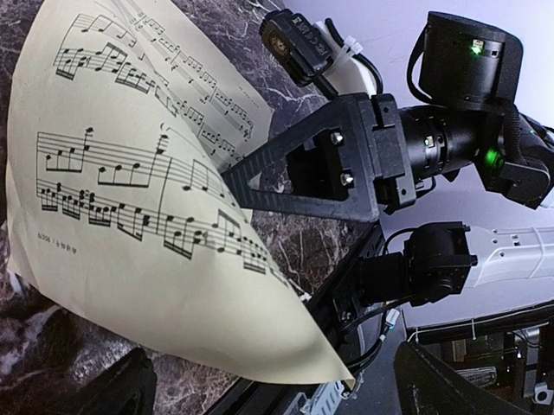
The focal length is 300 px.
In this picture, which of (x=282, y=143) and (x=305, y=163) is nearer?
(x=282, y=143)

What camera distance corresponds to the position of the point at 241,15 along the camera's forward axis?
0.315m

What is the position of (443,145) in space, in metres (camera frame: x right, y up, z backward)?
(0.120, 0.043, -0.178)

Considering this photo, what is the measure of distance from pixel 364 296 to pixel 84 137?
35.2 centimetres

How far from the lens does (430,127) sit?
17.7 cm

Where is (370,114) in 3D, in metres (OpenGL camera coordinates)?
(0.051, 0.047, -0.139)

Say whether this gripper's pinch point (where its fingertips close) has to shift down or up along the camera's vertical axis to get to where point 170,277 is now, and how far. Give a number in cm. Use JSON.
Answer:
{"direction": "up", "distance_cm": 3.4}

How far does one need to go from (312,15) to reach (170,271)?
0.627 metres

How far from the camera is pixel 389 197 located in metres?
0.155

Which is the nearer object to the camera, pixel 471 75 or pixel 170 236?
pixel 170 236

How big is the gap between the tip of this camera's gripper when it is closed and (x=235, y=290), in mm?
35

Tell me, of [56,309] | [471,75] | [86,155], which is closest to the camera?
[86,155]

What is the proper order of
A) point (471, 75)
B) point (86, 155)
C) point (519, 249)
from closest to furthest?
point (86, 155), point (471, 75), point (519, 249)

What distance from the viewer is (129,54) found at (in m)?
0.086

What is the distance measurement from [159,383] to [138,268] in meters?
0.094

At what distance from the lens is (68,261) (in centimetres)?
8.7

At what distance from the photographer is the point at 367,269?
358 mm

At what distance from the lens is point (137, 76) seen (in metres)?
0.086

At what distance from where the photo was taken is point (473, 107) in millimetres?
160

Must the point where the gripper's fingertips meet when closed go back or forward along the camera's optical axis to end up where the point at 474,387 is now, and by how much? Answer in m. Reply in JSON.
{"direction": "back", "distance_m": 0.038}

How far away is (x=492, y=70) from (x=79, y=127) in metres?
0.223

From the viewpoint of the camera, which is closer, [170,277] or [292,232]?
[170,277]

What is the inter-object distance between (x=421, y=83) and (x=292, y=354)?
197 millimetres

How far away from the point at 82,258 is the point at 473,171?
582 millimetres

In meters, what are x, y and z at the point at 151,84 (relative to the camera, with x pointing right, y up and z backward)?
(-0.040, 0.042, -0.088)

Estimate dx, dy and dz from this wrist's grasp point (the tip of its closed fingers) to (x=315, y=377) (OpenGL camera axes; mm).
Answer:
(14, -6, -1)

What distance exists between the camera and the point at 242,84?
0.910ft
